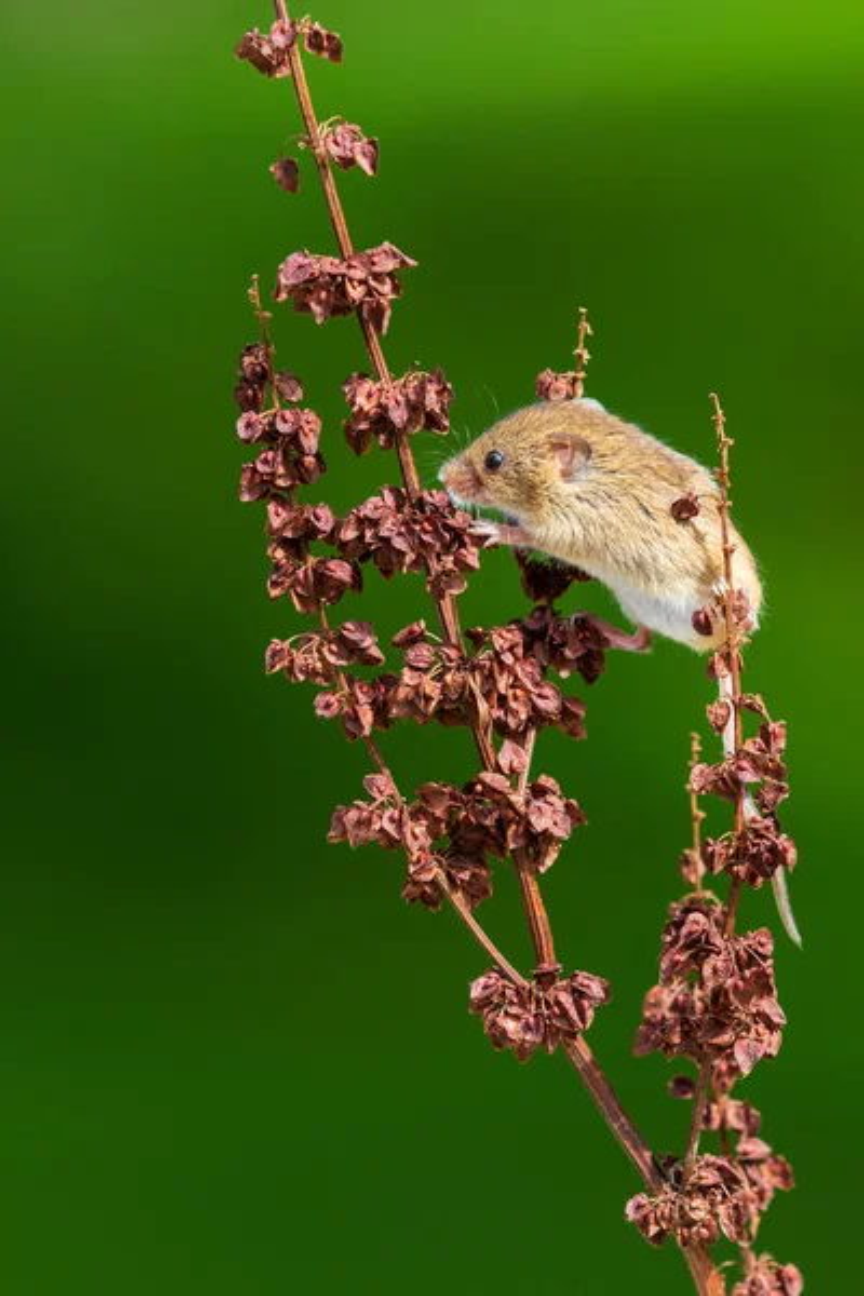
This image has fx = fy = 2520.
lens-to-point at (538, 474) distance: 428 mm
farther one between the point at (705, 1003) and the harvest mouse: The harvest mouse
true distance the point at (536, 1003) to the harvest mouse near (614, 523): 123 mm
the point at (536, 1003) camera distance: 315 mm
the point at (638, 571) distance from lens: 413 mm
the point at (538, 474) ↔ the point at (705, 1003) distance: 138 mm
